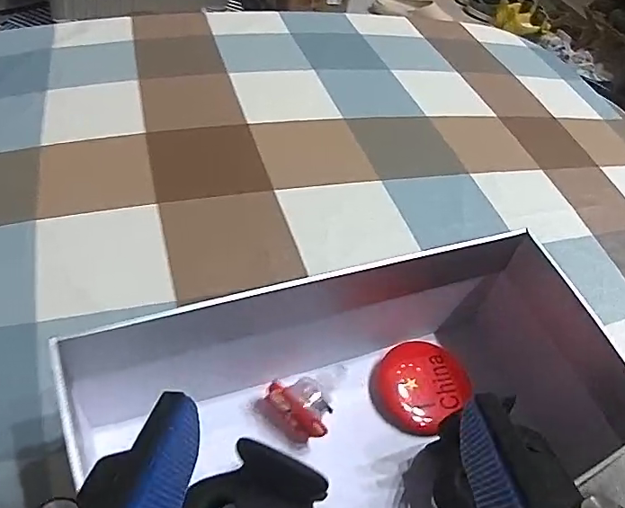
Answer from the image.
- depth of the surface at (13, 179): 27.3 cm.
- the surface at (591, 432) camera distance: 18.9 cm.
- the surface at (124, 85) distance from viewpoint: 34.5 cm.
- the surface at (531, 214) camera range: 32.4 cm.
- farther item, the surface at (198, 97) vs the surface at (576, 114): The surface at (576, 114).
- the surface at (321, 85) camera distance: 38.0 cm.
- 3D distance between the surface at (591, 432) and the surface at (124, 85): 33.6 cm.
